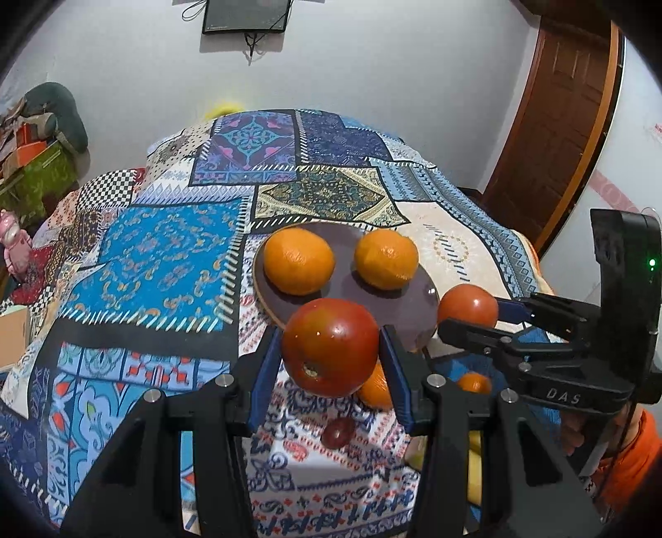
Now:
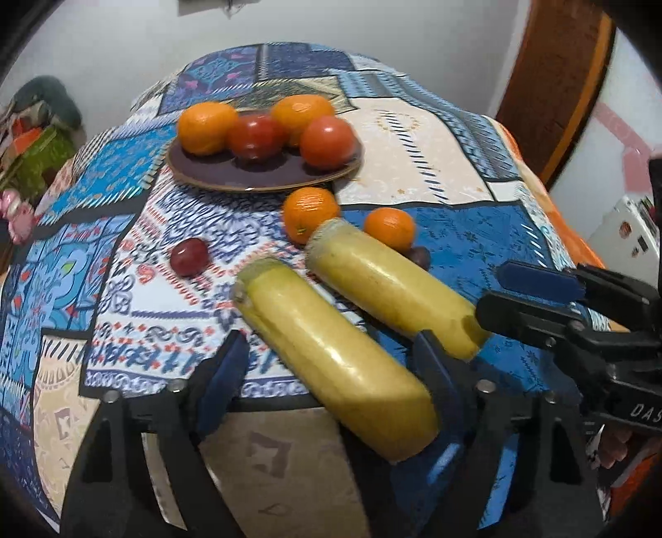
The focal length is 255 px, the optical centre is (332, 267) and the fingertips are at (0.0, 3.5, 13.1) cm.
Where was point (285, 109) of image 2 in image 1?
[372, 250]
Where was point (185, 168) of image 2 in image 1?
[277, 309]
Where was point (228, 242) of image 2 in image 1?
[358, 411]
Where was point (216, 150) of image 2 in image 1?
[308, 293]
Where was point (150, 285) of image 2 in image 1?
[308, 461]
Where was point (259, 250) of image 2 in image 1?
[388, 417]
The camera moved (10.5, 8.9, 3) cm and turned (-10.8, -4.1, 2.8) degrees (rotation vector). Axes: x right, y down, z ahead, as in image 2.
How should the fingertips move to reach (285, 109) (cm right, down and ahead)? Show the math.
Same point in image 1: (372, 250)
Lens distortion: too large to triangulate
Estimated depth ~ 20.2 cm
Right of the camera ~ -4.4 cm
Down from the camera ~ -14.8 cm
Offset = (right, down, depth) - fingertips = (-4.4, -14.8, 20.2) - (0.0, 3.5, 13.1) = (-4.4, -18.3, 7.1) cm
Between the fingers? no
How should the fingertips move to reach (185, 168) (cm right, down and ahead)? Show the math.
Same point in image 1: (277, 309)
Lens distortion: too large to triangulate
Estimated depth ~ 18.3 cm
Right of the camera ~ -12.8 cm
Down from the camera ~ -8.7 cm
Offset = (right, down, depth) - fingertips = (-12.8, -8.7, 18.3) - (0.0, 3.5, 13.1) = (-12.8, -12.2, 5.2) cm
Between the fingers? no
